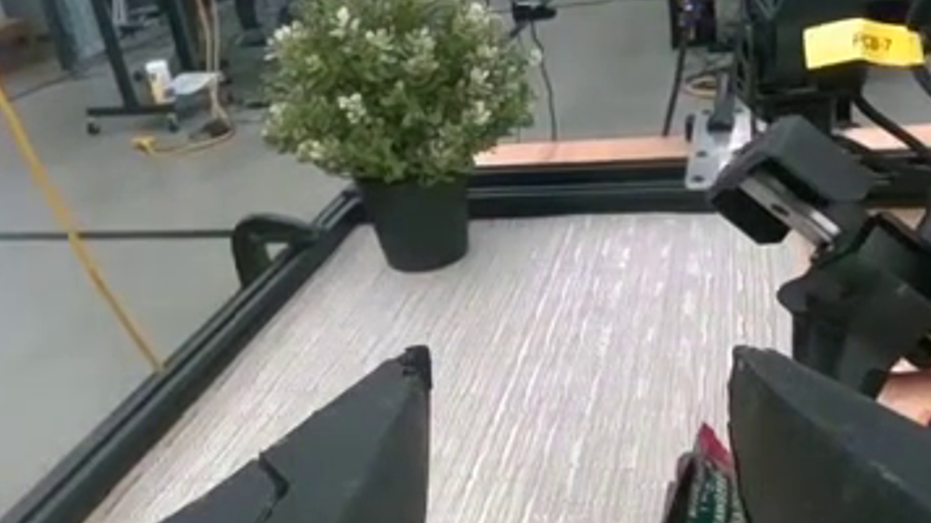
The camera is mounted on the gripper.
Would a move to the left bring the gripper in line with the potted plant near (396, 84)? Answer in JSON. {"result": true}
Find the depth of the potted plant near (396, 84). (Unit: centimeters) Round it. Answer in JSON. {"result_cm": 53}
